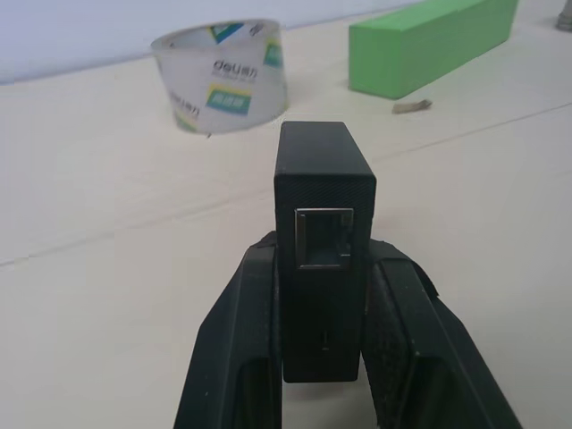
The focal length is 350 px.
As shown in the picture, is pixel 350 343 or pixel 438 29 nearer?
pixel 350 343

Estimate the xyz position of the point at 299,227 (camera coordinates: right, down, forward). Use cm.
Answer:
(0.3, 0.2, 7.3)

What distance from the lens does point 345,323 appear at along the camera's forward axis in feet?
0.262

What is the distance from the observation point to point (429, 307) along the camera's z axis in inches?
2.53

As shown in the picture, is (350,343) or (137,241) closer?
(350,343)

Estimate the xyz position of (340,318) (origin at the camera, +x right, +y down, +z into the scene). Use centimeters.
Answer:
(1.2, 2.3, 7.9)

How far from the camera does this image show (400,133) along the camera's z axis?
241 mm

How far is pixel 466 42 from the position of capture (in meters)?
0.314

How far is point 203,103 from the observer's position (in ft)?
0.846

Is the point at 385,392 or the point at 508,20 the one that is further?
the point at 508,20

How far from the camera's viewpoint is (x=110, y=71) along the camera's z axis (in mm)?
455

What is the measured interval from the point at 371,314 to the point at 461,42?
0.321 m

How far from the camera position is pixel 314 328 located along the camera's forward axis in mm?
81

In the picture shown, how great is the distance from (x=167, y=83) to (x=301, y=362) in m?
0.240

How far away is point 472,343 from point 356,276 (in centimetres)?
2.5

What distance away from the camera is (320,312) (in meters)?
0.079

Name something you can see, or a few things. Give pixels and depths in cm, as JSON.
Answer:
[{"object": "box", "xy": [324, 206], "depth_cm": 7.2}]
